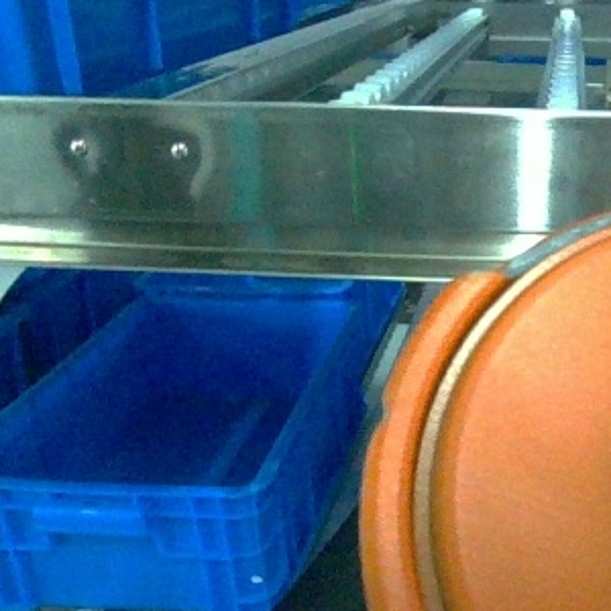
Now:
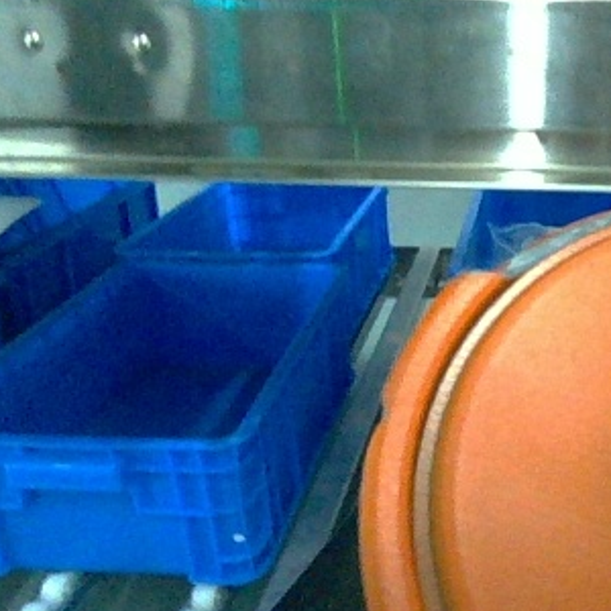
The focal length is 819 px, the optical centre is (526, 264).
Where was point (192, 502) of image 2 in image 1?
[212, 546]
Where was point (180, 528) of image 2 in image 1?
[200, 570]
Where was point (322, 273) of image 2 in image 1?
[336, 310]
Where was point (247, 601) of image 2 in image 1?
out of view
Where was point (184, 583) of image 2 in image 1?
out of view
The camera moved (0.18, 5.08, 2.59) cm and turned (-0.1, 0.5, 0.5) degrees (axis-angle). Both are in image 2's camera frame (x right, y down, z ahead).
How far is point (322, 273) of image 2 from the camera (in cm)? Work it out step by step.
Match in image 1: (336, 310)
Lens distortion: small
With the camera's turn undone = (336, 310) rotated by (0.1, -0.5, -0.5) degrees = (329, 310)
Shift in y = 310 - 273 = 37 px
Pixels from centre = 310 - 264 = 46 px
Depth = (focal length * move down - pixels from centre * move ahead) / shift = (819 * 5.08 - 46 * 2.59) / 37 = (4160.52 - 119.14) / 37 = 4041.38 / 37 = 109.2 cm
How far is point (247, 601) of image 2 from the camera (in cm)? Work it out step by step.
Match in image 1: out of view, so can't triangulate
Estimated depth ~ 76.6 cm
